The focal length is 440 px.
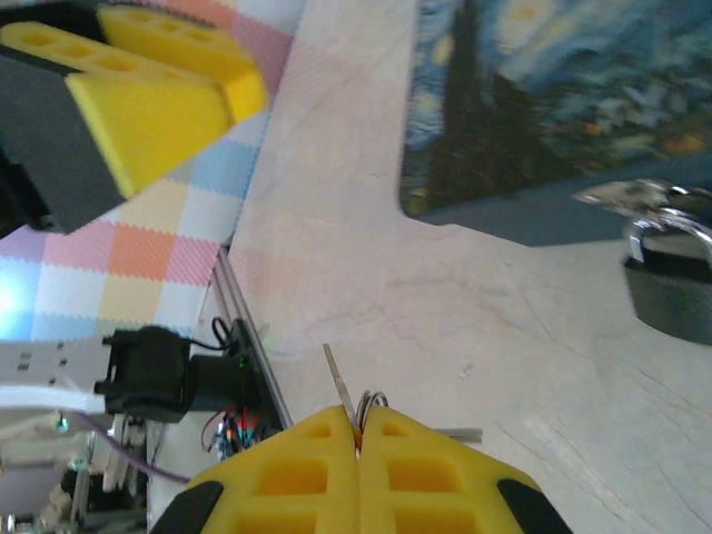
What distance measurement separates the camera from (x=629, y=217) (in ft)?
0.453

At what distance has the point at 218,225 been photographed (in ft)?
2.405

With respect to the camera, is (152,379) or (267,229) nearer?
(152,379)

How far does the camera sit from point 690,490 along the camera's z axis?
141mm

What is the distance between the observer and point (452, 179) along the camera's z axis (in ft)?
0.505

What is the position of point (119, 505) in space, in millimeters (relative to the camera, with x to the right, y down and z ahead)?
(-1644, 1687, 3078)

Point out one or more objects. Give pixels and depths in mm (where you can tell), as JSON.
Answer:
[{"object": "padlock", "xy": [671, 292], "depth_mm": 132}, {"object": "key", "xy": [337, 378]}, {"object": "table", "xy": [445, 312], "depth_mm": 253}]

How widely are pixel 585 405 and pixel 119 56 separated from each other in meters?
0.204

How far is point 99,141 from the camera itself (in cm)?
11.6

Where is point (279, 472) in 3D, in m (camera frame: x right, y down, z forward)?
(-0.012, 0.033, 0.071)

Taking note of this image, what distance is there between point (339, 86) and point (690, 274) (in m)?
0.379

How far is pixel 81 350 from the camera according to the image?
40.8 cm

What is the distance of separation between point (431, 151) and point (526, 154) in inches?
1.81

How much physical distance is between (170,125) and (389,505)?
11.1cm

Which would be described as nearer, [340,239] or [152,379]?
[340,239]

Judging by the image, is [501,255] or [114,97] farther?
[501,255]

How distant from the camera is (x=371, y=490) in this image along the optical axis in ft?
0.199

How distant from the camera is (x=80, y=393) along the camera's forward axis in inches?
15.27
